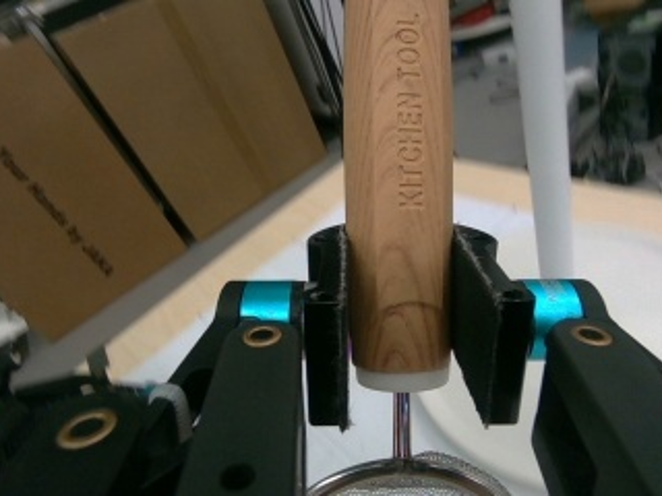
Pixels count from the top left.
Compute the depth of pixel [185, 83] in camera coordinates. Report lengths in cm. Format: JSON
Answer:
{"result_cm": 171.9}
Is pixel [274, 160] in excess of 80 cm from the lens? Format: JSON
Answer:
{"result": true}
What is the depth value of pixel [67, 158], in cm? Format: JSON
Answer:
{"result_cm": 157.8}
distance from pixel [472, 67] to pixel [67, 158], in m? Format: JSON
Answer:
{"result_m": 1.988}
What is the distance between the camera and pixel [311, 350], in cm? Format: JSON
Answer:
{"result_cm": 6.7}
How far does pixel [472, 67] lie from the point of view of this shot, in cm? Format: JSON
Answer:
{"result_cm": 240.5}
